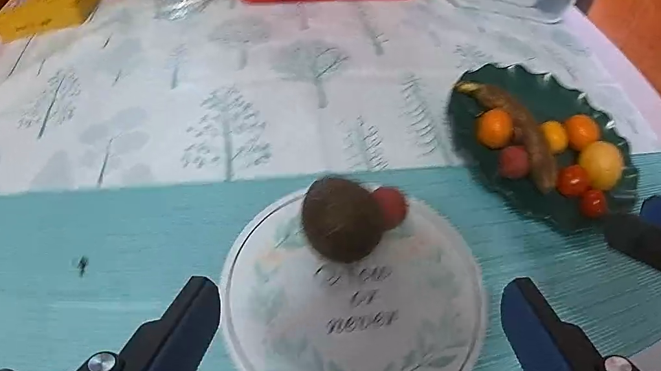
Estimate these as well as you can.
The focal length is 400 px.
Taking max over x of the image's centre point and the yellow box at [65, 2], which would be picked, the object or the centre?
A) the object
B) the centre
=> B
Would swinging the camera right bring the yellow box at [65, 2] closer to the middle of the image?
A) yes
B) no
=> B
